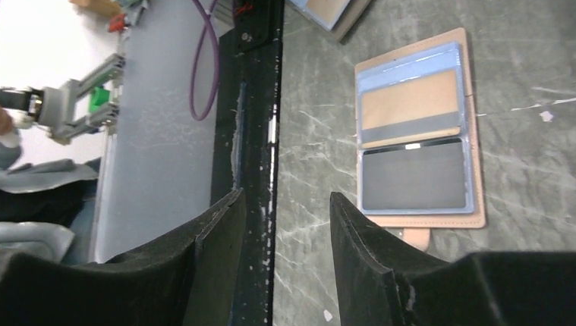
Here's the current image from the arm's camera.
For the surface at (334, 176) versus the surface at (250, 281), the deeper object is the surface at (250, 281).
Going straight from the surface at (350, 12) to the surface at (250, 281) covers 0.318 m.
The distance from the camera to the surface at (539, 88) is 0.222 m.
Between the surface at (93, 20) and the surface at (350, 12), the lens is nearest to the surface at (350, 12).
